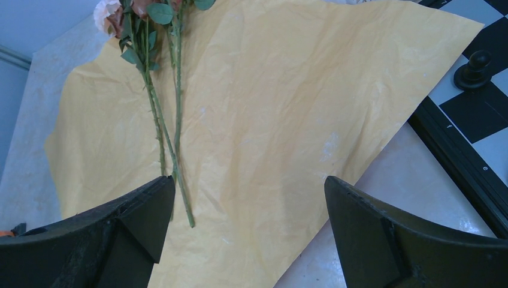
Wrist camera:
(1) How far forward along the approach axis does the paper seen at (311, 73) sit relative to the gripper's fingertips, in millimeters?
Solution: 157 mm
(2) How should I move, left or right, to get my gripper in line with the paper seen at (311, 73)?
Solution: Right
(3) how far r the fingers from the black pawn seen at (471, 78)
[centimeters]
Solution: 17.1 cm
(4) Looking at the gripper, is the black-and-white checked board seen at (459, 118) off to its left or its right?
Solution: Right
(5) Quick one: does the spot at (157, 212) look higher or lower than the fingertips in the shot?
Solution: Lower
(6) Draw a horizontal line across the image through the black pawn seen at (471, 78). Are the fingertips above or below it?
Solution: Below
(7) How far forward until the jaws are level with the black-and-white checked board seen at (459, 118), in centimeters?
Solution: 5.4 cm
